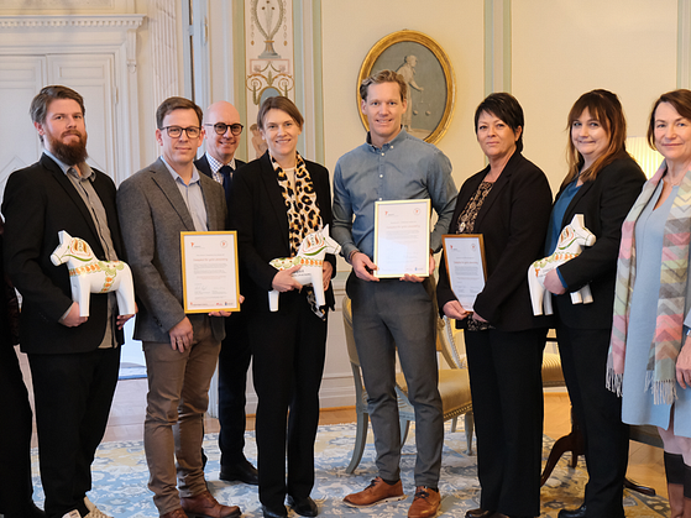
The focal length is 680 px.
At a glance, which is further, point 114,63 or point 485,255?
point 114,63

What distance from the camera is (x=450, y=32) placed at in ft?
16.2

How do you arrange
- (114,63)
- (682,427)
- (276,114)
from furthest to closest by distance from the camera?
1. (114,63)
2. (276,114)
3. (682,427)

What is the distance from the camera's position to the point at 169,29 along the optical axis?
636 cm

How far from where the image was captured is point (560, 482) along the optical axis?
346 centimetres

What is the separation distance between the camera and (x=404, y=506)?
10.2 ft

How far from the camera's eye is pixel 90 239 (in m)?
2.54

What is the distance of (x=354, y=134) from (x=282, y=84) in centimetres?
60

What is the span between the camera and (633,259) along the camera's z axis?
2.44 meters

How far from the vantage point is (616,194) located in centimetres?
252

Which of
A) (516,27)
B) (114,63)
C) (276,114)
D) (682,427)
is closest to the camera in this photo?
(682,427)

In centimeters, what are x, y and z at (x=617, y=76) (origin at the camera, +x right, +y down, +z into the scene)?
(201, -135, 508)

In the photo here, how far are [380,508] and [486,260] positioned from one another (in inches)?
49.3

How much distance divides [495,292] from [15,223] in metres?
1.81

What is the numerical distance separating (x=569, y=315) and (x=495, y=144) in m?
0.74

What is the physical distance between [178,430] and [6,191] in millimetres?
1259

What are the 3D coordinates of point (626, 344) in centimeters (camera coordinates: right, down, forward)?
(99, 30, 244)

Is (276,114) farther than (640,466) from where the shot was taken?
No

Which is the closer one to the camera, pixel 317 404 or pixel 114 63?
pixel 317 404

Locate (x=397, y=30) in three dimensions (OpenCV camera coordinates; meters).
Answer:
(0.37, -1.63, 4.83)

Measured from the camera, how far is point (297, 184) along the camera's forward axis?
114 inches

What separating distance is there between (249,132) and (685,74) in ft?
10.2

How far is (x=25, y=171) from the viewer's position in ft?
8.15
